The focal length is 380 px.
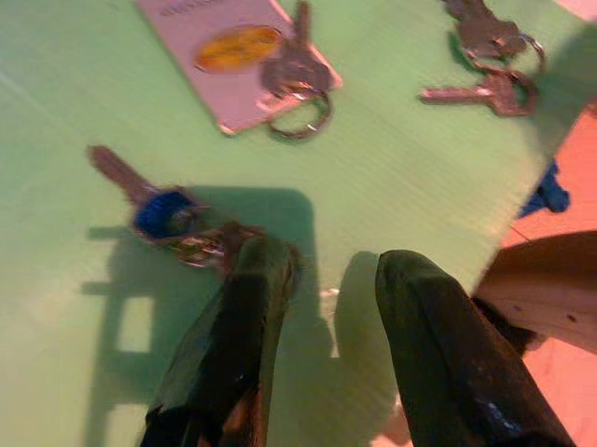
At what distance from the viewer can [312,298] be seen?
114 mm

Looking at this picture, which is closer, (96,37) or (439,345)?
(439,345)

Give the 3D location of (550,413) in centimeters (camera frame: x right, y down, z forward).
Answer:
(3.6, 2.7, 5.5)

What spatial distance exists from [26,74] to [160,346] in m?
0.113

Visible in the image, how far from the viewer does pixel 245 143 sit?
12.9cm

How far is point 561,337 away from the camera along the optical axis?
0.296 meters

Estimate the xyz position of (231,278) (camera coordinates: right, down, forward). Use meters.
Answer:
(-0.015, 0.011, 0.077)

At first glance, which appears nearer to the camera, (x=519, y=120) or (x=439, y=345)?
(x=439, y=345)

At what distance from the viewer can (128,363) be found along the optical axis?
4.14 inches

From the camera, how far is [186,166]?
0.124 m

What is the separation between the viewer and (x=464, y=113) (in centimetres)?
14.3

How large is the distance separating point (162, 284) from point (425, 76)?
122 mm

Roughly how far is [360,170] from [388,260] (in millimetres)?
44

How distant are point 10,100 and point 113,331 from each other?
0.307 ft

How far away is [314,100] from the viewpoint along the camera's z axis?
0.138m

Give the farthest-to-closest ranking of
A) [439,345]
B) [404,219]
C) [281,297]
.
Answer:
[404,219] > [281,297] > [439,345]

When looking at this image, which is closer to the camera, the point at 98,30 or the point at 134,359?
the point at 134,359

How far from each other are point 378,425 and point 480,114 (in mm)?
116

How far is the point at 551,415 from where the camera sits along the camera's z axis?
0.054 metres

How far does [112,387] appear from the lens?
10.3 cm

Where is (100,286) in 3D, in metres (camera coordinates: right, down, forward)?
(-0.060, 0.018, 0.110)

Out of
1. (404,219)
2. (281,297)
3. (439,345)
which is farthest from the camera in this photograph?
(404,219)

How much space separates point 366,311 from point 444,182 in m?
0.055
